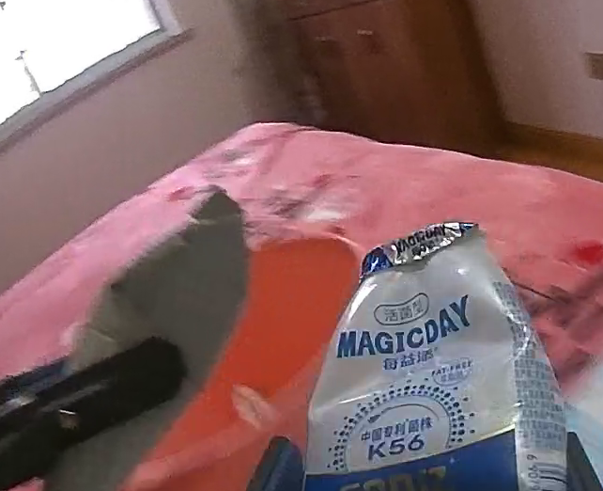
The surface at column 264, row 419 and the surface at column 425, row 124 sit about 1.97 m from each other.
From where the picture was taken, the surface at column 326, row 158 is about 1.23 m away.
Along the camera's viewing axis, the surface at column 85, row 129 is 2.58 m out.
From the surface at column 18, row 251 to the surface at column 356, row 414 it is 2.81 m.
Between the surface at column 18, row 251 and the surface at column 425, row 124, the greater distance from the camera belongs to the surface at column 18, row 251.
